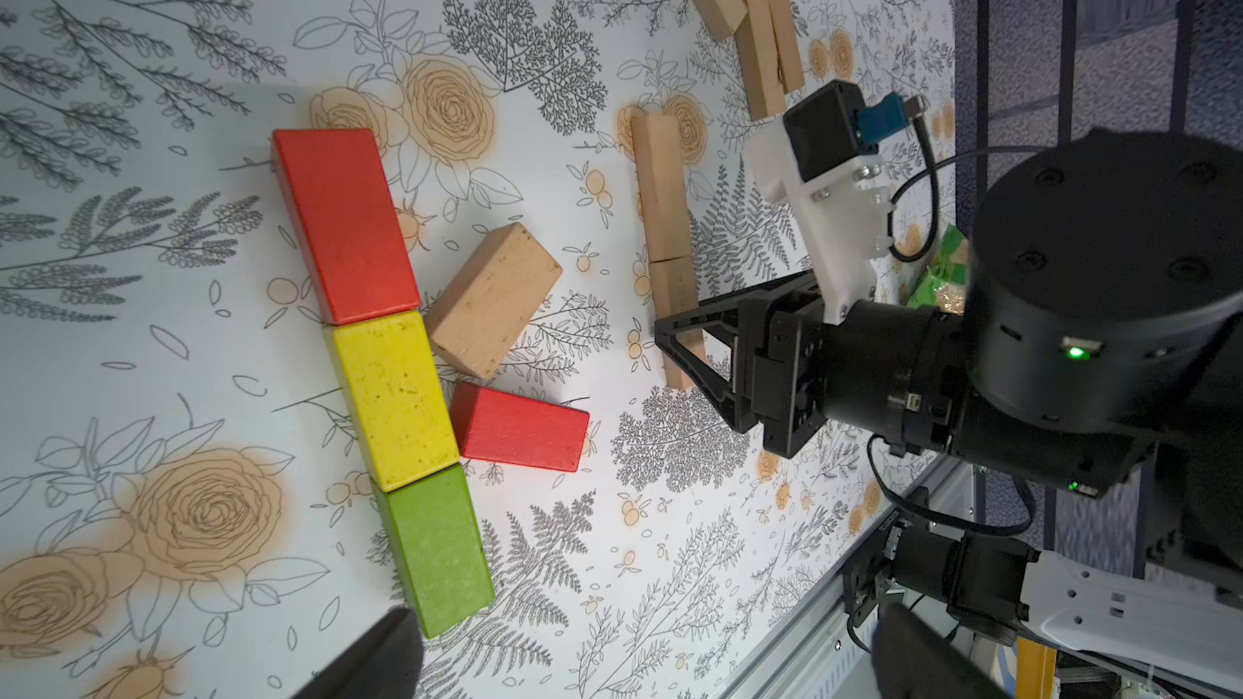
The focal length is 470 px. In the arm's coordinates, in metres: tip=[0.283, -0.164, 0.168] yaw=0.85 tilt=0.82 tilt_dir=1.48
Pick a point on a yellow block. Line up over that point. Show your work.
Yellow block: pixel (394, 398)
Spot straight below the gripper: (444, 493)
Error right in the picture ≈ -0.018 m
Error up in the picture ≈ 0.037 m
Picture right, in the arm's axes = (cos(yaw), sin(yaw)) = (cos(0.85), sin(0.85)) = (0.660, 0.751)
Picture up, in the arm's axes = (-sin(yaw), cos(yaw)) = (-0.751, 0.660)
Move = error right × picture right + error up × picture up = -0.018 × (0.660, 0.751) + 0.037 × (-0.751, 0.660) = (-0.040, 0.011) m
Goal = tip + move = (0.283, -0.164) + (-0.040, 0.011) = (0.243, -0.153) m
Length of the move = √((-0.040)² + 0.011²) = 0.041 m
Already lined up (within 0.02 m)? 0.041 ≥ 0.02, so no
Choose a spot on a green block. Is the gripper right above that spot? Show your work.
Green block: pixel (441, 548)
Spot straight below the gripper: (444, 493)
Error right in the picture ≈ -0.001 m
Error up in the picture ≈ -0.021 m
Picture right, in the arm's axes = (cos(yaw), sin(yaw)) = (cos(0.85), sin(0.85)) = (0.660, 0.751)
Picture up, in the arm's axes = (-sin(yaw), cos(yaw)) = (-0.751, 0.660)
Move = error right × picture right + error up × picture up = -0.001 × (0.660, 0.751) + (-0.021) × (-0.751, 0.660) = (0.015, -0.015) m
Goal = tip + move = (0.283, -0.164) + (0.015, -0.015) = (0.298, -0.179) m
Length of the move = √(0.015² + (-0.015)²) = 0.021 m
Lined up (within 0.02 m)? 0.021 ≥ 0.02, so no
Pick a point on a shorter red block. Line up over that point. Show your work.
Shorter red block: pixel (519, 430)
Spot straight below the gripper: (444, 493)
Error right in the picture ≈ 0.033 m
Error up in the picture ≈ 0.021 m
Picture right, in the arm's axes = (cos(yaw), sin(yaw)) = (cos(0.85), sin(0.85)) = (0.660, 0.751)
Picture up, in the arm's axes = (-sin(yaw), cos(yaw)) = (-0.751, 0.660)
Move = error right × picture right + error up × picture up = 0.033 × (0.660, 0.751) + 0.021 × (-0.751, 0.660) = (0.006, 0.039) m
Goal = tip + move = (0.283, -0.164) + (0.006, 0.039) = (0.289, -0.125) m
Length of the move = √(0.006² + 0.039²) = 0.039 m
Already lined up (within 0.02 m)? 0.039 ≥ 0.02, so no
